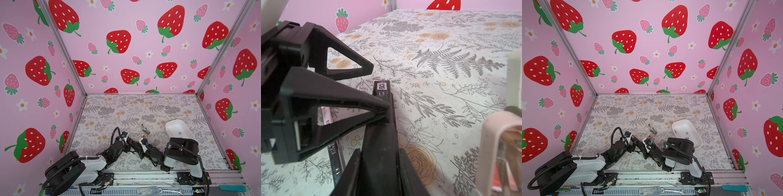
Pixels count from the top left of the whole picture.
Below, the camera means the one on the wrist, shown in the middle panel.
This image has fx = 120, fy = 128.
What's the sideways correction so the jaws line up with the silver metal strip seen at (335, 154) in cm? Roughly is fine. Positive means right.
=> -5
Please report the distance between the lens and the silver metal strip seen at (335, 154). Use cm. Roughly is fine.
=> 14
